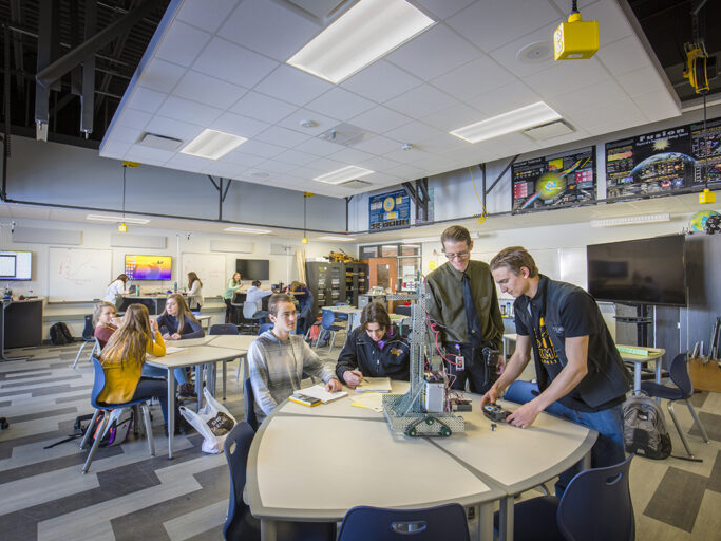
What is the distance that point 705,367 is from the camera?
15.7 feet

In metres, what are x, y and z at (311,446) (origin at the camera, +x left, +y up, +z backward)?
(0.19, -0.69, -1.41)

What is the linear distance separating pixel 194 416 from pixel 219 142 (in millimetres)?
3312

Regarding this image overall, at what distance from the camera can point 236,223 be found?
813 centimetres

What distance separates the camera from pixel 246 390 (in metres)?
2.15

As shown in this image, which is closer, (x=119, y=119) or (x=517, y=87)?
(x=517, y=87)

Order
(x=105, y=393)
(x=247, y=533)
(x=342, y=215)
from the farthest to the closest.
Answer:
(x=342, y=215)
(x=105, y=393)
(x=247, y=533)

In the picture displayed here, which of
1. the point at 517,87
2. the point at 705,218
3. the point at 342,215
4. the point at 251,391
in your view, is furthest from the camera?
the point at 342,215

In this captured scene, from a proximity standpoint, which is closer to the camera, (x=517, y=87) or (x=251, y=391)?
(x=251, y=391)

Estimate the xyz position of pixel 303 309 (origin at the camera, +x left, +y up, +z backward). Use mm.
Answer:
(1102, -735, -6896)

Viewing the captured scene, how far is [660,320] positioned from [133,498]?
6.69 m

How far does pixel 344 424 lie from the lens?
165 centimetres

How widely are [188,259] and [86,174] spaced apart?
299 centimetres

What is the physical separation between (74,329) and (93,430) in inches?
230

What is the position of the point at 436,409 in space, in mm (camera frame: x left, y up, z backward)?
(-318, -586, -1550)

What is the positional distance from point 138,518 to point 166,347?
5.37 ft

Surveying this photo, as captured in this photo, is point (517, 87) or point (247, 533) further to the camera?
point (517, 87)

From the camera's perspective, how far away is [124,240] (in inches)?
316

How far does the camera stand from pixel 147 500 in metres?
2.28

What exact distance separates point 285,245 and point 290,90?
25.3ft

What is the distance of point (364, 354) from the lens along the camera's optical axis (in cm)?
267

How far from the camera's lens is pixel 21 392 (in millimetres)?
4218

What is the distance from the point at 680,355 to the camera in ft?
10.5
